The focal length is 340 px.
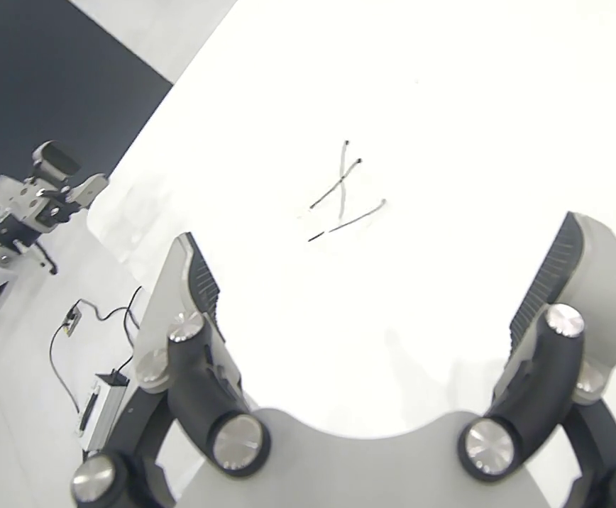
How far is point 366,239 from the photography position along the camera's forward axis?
0.369 metres

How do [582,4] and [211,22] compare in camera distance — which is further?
[211,22]

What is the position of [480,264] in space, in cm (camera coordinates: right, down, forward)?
(16.3, 1.1, 30.0)

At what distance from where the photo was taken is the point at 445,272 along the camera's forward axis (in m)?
0.315

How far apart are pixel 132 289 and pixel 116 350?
0.939 ft

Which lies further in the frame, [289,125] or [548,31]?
[289,125]

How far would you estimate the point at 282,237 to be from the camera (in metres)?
0.432

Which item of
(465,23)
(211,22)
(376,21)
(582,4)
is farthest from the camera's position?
(211,22)

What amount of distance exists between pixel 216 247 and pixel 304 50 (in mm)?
345

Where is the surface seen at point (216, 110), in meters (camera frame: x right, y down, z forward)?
(-0.155, -0.252, 0.596)

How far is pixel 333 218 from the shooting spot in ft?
1.310

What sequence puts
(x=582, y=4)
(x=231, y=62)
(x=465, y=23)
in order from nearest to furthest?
1. (x=582, y=4)
2. (x=465, y=23)
3. (x=231, y=62)

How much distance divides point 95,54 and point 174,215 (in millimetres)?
1324

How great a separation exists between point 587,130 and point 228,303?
0.435 m

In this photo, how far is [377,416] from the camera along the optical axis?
314mm

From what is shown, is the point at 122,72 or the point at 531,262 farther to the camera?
the point at 122,72

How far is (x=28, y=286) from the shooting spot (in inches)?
93.22

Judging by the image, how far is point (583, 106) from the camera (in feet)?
0.932

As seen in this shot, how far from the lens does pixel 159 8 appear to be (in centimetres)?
281.6

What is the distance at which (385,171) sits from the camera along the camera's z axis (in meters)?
0.382

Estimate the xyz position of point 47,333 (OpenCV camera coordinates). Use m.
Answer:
(-1.426, 0.435, 2.070)

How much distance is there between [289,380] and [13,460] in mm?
2262

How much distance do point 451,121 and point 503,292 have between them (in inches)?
7.84
